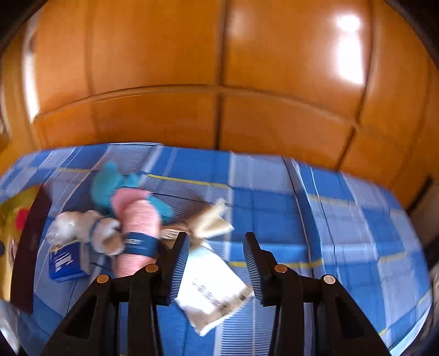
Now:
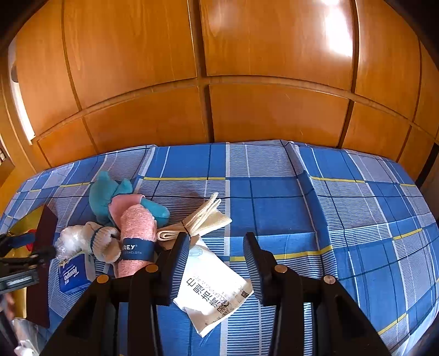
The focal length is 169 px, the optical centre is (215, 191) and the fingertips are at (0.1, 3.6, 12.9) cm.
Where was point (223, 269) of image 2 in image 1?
[225, 269]
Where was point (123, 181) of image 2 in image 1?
[131, 175]
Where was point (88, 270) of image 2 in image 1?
[83, 260]
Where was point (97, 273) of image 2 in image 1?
[92, 265]
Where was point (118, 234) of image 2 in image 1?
[120, 227]
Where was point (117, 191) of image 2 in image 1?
[123, 184]
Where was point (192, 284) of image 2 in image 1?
[196, 283]
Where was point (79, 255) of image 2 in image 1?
[74, 243]
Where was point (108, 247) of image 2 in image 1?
[109, 238]
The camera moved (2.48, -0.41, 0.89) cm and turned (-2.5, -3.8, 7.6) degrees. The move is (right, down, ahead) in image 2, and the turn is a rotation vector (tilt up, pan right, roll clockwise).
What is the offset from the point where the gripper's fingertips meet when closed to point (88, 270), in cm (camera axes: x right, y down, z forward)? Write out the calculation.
Match in image 1: (83, 260)
Lens distortion: too large to triangulate
Depth ≈ 16.8 cm
Right of the camera ≈ -17.9 cm
Down from the camera ≈ 11.1 cm
From the fingertips = (right, down, depth) - fingertips = (-17.9, 11.1, 16.8) - (0.1, 3.6, 12.9) = (-18.0, 7.5, 3.9) cm
If I closed now, would that point be between the fingertips? no
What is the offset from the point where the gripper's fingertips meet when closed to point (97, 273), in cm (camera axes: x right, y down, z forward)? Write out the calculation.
Match in image 1: (92, 265)
Lens distortion: too large to triangulate
Depth ≈ 18.1 cm
Right of the camera ≈ -17.5 cm
Down from the camera ≈ 12.1 cm
From the fingertips = (right, down, depth) - fingertips = (-17.5, 12.1, 18.1) - (0.1, 3.6, 12.9) = (-17.6, 8.5, 5.2) cm
If I closed now, would that point be between the fingertips? no
